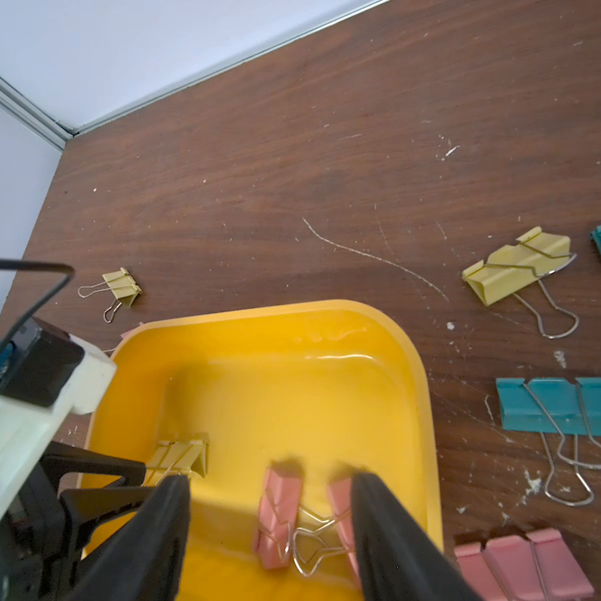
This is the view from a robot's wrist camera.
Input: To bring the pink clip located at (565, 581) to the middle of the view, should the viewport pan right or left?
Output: right
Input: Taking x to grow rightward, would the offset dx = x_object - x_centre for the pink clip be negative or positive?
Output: positive
